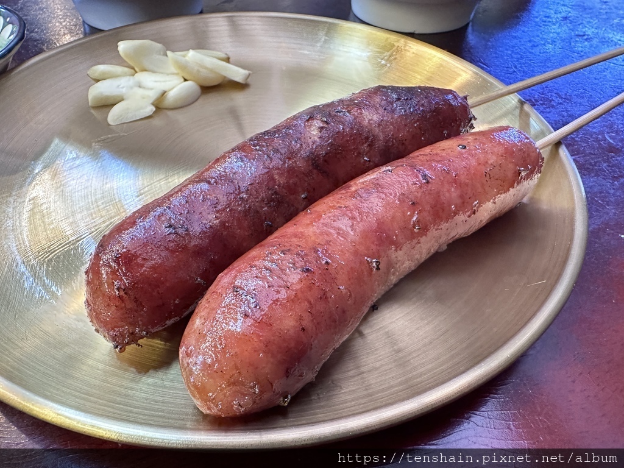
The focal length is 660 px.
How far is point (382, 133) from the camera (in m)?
0.212
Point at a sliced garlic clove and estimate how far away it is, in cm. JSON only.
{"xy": [219, 66], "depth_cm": 26.4}
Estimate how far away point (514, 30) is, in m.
0.343
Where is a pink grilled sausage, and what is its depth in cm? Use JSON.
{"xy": [251, 202], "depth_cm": 18.9}
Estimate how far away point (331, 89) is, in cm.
26.7
